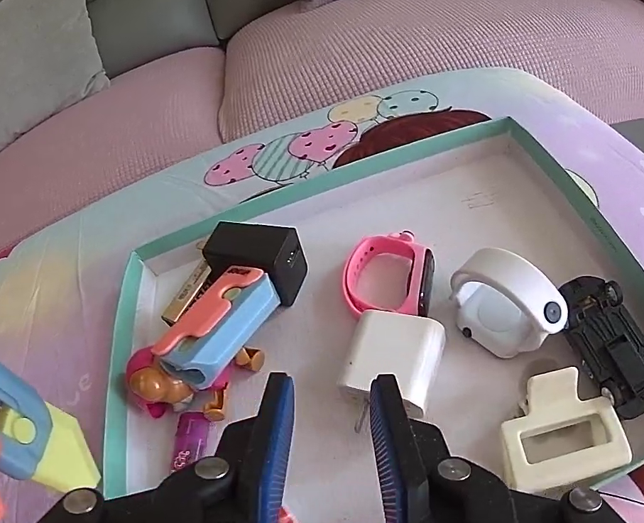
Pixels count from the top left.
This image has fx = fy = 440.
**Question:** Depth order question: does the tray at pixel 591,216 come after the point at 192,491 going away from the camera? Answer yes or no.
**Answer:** yes

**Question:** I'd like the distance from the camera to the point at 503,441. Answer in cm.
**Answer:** About 15.6 centimetres.

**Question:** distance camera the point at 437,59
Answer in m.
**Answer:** Approximately 0.476 metres.

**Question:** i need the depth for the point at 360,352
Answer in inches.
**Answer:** 7.7 inches.

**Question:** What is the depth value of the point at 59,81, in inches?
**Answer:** Roughly 28.3 inches.

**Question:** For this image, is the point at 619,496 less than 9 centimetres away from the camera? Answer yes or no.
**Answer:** no

